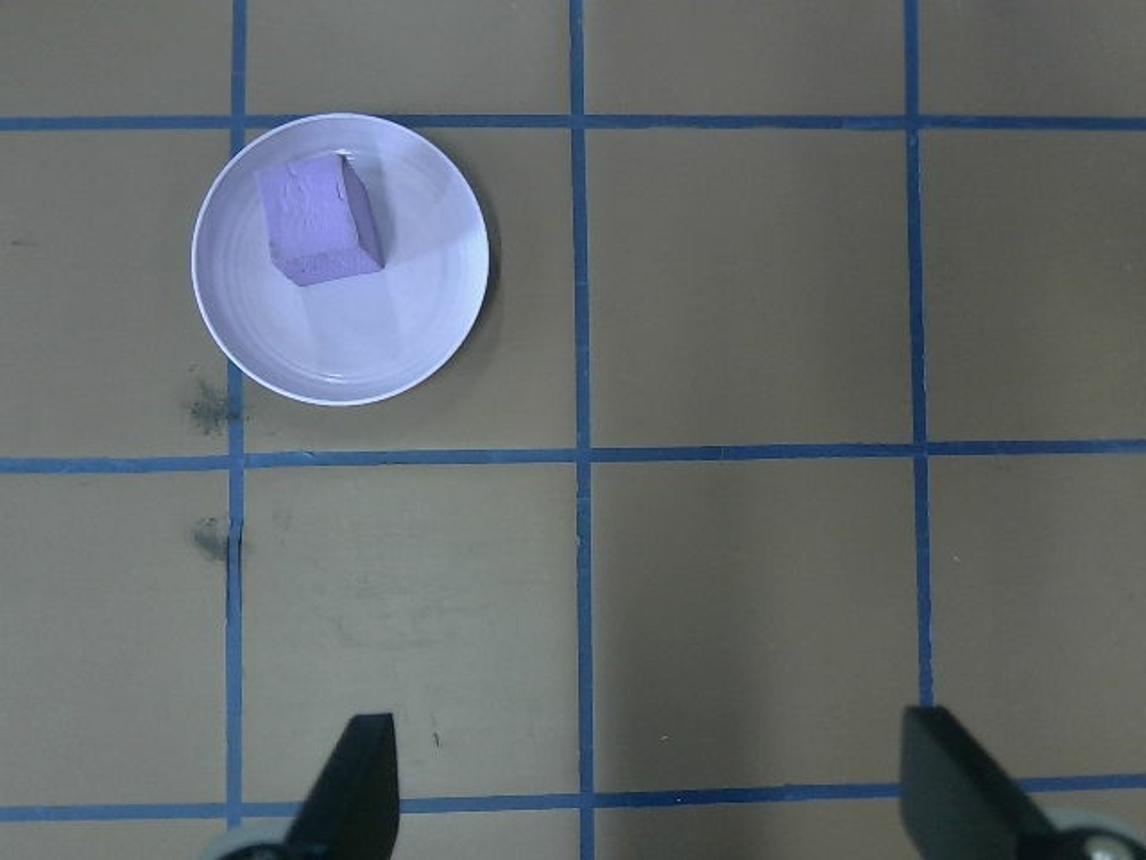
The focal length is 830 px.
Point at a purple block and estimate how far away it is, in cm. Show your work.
Location: (316, 205)
Edge pixels: (307, 161), (330, 278)
Size in pixels = sqrt((330 - 307)^2 + (278 - 161)^2) = 119 px
Physical size: about 7.6 cm
Depth = focal length * physical size / size in pixels = 830 * 7.6 / 119 = 53.0 cm
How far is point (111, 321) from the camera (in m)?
0.58
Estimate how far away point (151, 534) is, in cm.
57.1
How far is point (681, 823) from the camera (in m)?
0.57
